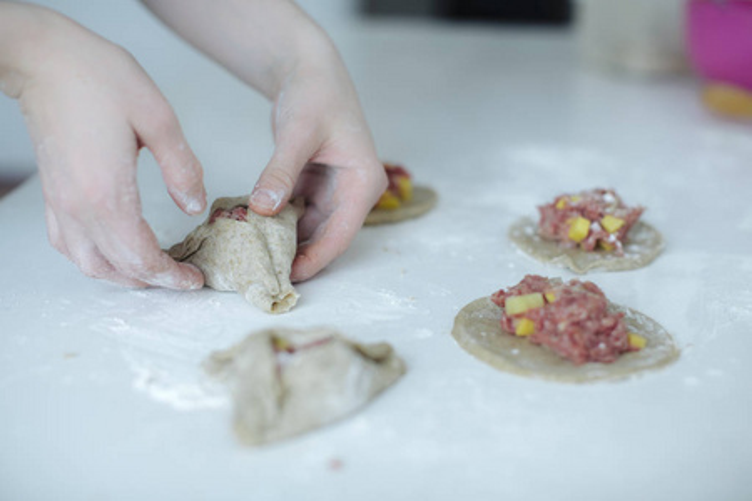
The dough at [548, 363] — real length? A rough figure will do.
Somewhere around 4 inches.

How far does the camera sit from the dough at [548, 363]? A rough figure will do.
That's 22 inches.

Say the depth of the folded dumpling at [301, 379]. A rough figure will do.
I'd estimate 21 inches.

